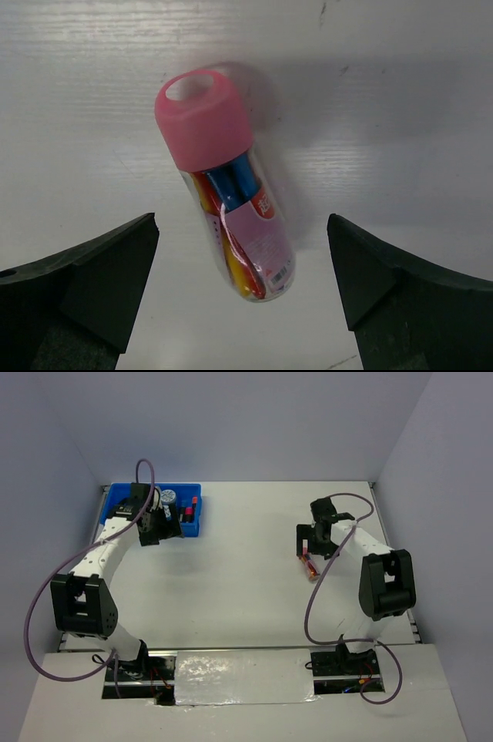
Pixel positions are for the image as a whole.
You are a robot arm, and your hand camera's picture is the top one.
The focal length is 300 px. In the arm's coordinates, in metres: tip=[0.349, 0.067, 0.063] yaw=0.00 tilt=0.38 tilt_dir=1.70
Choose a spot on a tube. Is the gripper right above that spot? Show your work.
Tube: at (227, 185)
Spot straight below the gripper: (243, 210)
Gap right in the image ≈ -0.008 m
Gap up in the image ≈ 0.013 m
Image right, in the arm's axes = (cos(yaw), sin(yaw)) = (cos(0.00), sin(0.00)) = (1.000, 0.000)
Image up, in the arm's axes = (-sin(yaw), cos(yaw)) = (0.000, 1.000)
Move = gap right * image right + gap up * image up = -0.008 * (1.000, 0.000) + 0.013 * (0.000, 1.000) = (-0.008, 0.013) m
Target = tip + move = (0.349, 0.067) + (-0.008, 0.013) = (0.341, 0.080) m
Length of the move = sqrt((-0.008)^2 + 0.013^2) = 0.015 m
Lined up (within 0.02 m)? 0.015 < 0.02, so yes
